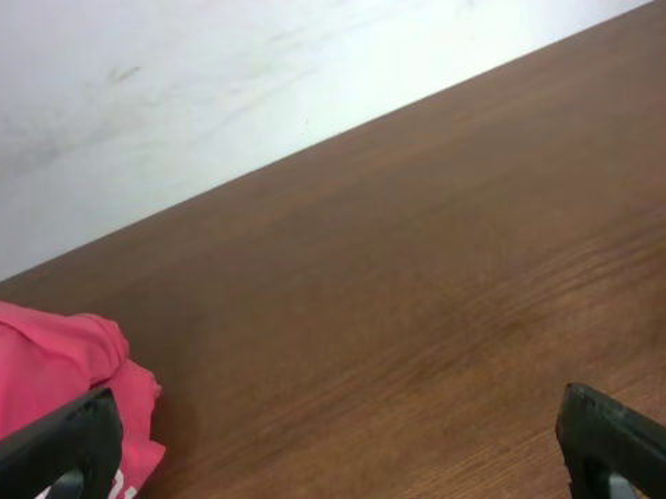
For this image, determine the depth of the point at (326, 347). Give it in inches. Answer: 13.0 inches
How much distance lies between the point at (401, 433) and the point at (88, 300), point to point? Give it in inches. Answer: 15.0 inches
am i right that the point at (593, 349) is further from camera than the point at (421, 112) Answer: no
I need to know: is the point at (257, 295) nearer the camera than the point at (611, 287) is? Answer: no
